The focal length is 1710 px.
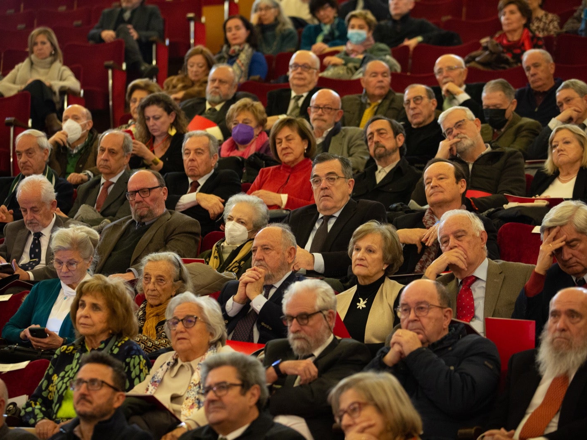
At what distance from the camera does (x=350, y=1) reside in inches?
574

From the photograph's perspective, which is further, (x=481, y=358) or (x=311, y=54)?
(x=311, y=54)

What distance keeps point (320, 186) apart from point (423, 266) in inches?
32.7

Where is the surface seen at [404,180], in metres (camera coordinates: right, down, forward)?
(0.56, -0.20, 8.71)

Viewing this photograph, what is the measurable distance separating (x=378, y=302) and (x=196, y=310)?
80 centimetres

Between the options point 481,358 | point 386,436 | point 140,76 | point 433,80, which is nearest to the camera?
point 386,436

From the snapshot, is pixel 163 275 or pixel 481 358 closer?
pixel 481 358

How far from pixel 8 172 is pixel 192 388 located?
22.1ft

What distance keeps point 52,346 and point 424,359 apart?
198cm

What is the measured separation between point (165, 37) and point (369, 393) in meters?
11.0

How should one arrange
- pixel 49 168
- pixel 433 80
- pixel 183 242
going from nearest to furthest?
pixel 183 242 → pixel 49 168 → pixel 433 80

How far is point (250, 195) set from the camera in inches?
312

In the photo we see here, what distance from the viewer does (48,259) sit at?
8.27 m

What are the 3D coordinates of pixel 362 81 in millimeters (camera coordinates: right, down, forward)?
(436, -880, 10857)

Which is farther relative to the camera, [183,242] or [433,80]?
[433,80]

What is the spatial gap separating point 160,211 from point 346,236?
1.10m

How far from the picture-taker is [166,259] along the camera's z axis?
6.69 meters

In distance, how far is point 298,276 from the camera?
22.0 feet

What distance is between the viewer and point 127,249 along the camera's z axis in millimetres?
8011

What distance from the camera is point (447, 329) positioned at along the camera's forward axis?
5.47 metres

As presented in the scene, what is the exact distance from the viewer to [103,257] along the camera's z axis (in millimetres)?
8042

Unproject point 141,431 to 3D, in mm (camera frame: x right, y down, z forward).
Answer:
(-437, 609, 4905)

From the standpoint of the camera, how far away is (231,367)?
480 cm
